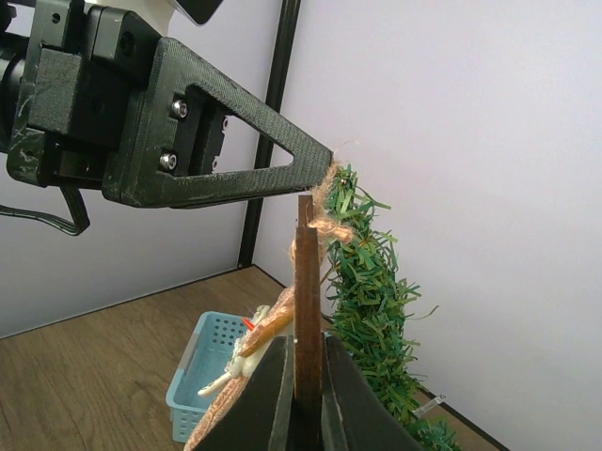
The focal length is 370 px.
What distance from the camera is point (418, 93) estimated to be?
0.675m

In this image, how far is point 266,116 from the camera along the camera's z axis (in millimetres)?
149

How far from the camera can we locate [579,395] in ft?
1.872

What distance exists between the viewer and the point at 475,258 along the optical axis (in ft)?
2.121

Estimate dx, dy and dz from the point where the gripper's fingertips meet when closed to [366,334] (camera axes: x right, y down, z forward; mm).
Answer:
(28, 14, 67)

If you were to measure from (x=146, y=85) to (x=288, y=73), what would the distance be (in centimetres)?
79.9

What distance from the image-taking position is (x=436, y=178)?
673mm

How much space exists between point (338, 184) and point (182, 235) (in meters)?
0.806

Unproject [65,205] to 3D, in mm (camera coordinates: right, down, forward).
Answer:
(-430, -37, 669)

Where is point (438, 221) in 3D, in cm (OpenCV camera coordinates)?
(26.0, -0.8, 68.1)

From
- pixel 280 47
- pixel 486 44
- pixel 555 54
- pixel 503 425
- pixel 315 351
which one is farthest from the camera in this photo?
pixel 280 47

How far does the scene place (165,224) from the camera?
33.32 inches

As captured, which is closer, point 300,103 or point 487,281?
point 487,281

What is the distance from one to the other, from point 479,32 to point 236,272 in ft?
2.430

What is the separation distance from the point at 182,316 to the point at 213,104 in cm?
68.7

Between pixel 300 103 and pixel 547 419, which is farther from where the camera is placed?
pixel 300 103

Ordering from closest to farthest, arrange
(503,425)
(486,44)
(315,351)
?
(315,351)
(486,44)
(503,425)

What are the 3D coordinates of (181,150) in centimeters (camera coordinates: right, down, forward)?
(-4.9, -3.1, 15.2)

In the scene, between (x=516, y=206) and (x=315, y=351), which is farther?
(x=516, y=206)

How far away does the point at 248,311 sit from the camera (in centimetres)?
83.6

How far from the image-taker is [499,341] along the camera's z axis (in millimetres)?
640

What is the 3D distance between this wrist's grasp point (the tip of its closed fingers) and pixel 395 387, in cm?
9.1

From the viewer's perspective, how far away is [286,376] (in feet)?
0.239

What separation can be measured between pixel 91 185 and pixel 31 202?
1.998 ft

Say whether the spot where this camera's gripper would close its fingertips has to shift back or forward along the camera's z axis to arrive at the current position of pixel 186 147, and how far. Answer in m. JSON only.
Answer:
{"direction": "forward", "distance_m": 0.059}

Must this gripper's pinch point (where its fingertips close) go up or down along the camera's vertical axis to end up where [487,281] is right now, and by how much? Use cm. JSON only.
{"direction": "down", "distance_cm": 6.4}

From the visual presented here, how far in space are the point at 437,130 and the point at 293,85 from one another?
1.220ft
